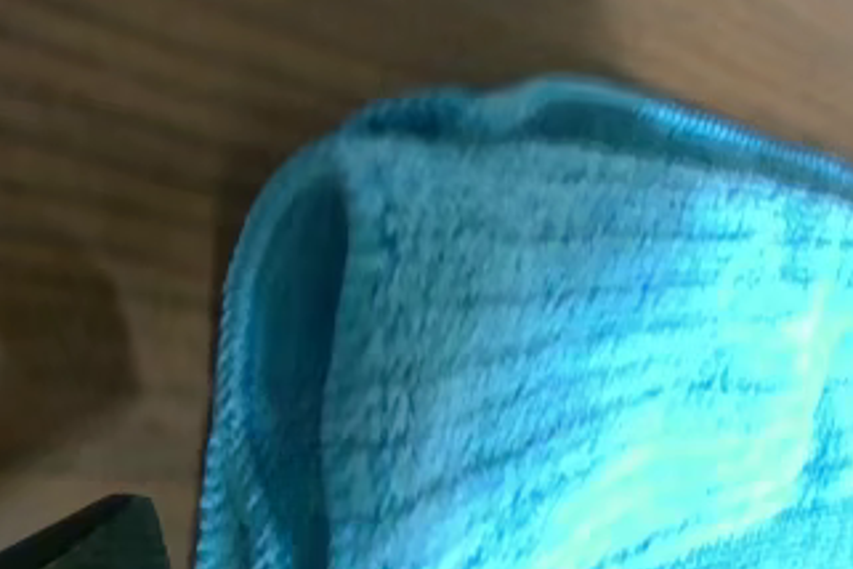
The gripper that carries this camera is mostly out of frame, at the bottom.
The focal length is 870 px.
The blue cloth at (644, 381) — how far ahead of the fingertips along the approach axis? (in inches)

2.1 in or so.

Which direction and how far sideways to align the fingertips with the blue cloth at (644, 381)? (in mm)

16 mm right.

